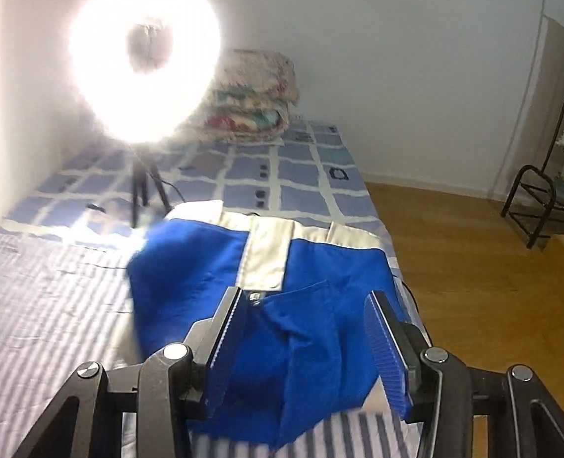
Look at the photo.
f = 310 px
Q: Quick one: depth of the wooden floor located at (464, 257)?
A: Approximately 120.9cm
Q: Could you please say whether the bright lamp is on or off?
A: Switched on
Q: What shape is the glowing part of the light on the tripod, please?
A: The glowing part is shaped like a ring.
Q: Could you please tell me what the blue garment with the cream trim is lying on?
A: The blue garment is lying on the bed, on top of a striped cover.
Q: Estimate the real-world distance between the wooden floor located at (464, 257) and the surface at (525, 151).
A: Approximately 109.8cm
